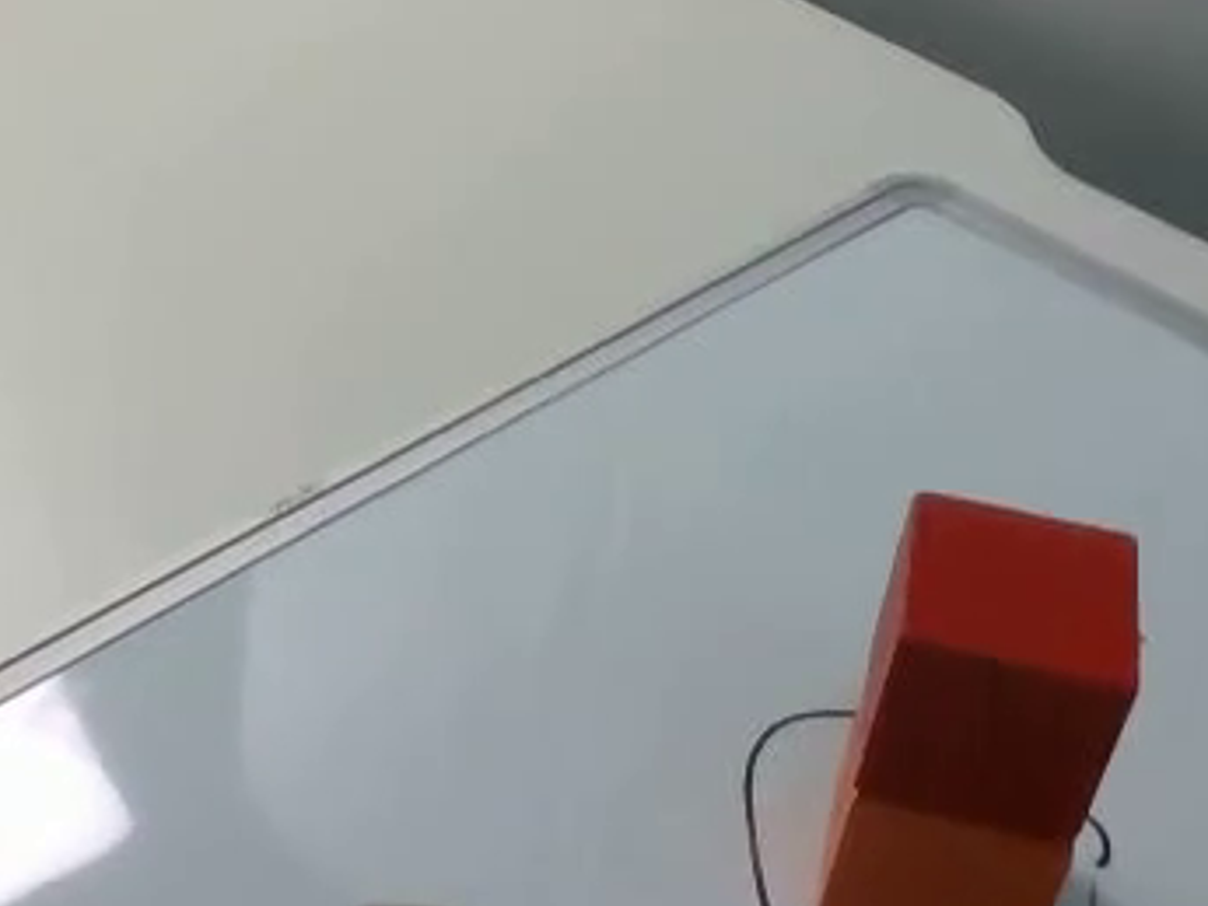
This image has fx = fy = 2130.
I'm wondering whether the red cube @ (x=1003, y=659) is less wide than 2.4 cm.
nope

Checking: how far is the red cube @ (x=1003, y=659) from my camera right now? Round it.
0.44 m

